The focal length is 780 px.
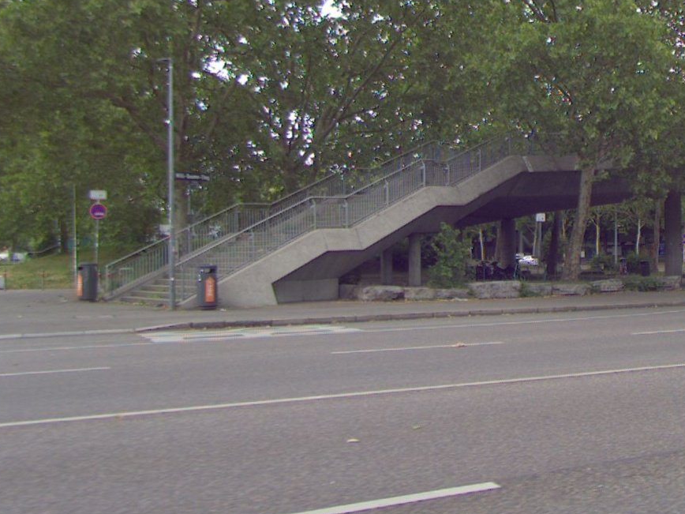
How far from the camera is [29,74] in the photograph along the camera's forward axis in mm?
23166

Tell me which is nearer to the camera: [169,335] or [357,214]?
[169,335]

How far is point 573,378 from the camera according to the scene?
26.8 feet

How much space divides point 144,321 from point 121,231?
33.1 metres

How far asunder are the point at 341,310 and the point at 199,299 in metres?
3.65

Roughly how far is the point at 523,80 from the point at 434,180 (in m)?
5.19

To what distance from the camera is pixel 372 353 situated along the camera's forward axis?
1082cm

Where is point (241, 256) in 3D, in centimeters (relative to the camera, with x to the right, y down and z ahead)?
(-262, -2, 2210)

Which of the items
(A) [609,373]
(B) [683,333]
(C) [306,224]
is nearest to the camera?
(A) [609,373]

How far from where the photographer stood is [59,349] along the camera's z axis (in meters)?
12.1

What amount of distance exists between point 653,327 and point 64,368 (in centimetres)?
959

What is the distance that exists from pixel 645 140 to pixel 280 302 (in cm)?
1153

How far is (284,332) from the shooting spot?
1395 centimetres

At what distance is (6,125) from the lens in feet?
77.0

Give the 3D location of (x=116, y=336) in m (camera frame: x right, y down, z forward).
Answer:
(-3.69, 1.28, 14.13)

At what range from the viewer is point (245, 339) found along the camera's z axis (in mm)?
13025

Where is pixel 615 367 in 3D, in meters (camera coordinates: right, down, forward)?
(3.20, 1.26, 8.75)

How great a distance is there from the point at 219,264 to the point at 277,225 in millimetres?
4680

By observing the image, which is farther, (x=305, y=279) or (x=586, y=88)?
(x=305, y=279)

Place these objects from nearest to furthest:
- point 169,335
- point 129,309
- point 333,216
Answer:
point 169,335 < point 129,309 < point 333,216

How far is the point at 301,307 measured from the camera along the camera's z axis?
61.2 feet

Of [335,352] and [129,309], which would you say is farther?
[129,309]

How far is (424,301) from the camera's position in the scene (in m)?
20.1
